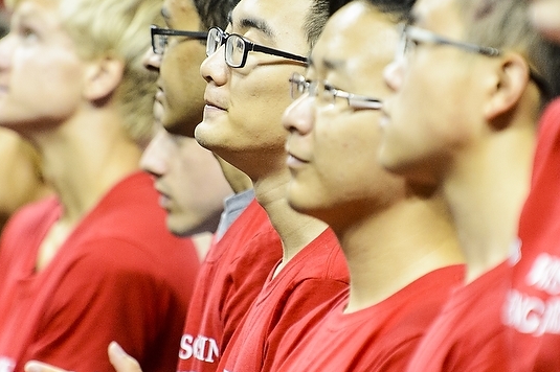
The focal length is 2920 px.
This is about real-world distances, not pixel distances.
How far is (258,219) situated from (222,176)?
549 millimetres

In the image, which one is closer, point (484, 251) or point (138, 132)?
point (484, 251)

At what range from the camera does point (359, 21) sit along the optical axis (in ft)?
17.1

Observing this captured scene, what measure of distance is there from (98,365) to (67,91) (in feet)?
3.85

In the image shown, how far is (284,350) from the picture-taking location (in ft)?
17.8

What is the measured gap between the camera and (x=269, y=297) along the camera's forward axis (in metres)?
5.79

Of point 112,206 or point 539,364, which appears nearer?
point 539,364

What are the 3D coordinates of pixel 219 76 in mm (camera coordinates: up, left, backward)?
(222, 123, -5926)

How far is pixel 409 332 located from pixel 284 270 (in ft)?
3.84

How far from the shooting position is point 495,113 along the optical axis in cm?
447

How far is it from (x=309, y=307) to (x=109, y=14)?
215cm

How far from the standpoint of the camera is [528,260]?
391cm

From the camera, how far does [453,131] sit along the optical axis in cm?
443

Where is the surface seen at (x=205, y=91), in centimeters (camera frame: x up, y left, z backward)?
(20, 16, -618)

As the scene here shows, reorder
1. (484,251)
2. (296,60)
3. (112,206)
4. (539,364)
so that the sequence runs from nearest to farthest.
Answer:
(539,364) < (484,251) < (296,60) < (112,206)

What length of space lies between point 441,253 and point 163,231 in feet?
6.48

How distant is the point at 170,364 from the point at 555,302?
10.5ft

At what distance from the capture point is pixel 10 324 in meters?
7.05

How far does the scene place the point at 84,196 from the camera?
7.39 m

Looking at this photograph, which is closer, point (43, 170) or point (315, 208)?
point (315, 208)

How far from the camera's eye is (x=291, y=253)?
19.5 feet

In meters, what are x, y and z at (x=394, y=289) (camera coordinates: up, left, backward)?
(-0.18, -0.20, -5.00)

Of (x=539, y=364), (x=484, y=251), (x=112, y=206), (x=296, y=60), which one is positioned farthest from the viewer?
(x=112, y=206)
